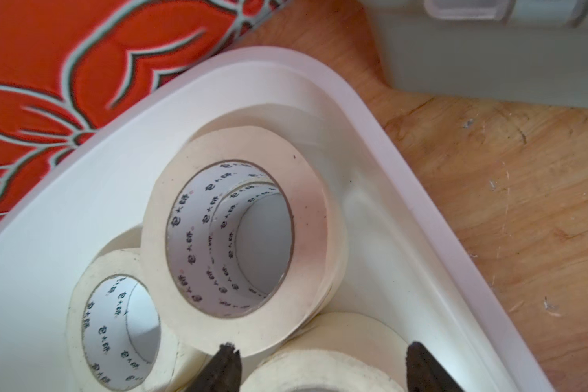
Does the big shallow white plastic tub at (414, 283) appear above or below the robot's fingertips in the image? Above.
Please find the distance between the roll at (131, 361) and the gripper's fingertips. About 23 centimeters.
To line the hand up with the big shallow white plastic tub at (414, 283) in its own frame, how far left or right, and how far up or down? 6 centimeters to the right, then 4 centimeters down.
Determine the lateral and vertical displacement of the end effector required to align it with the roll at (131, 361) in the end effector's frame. 17 centimeters to the left, then 13 centimeters down.
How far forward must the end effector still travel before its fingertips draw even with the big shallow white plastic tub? About 8 centimeters.
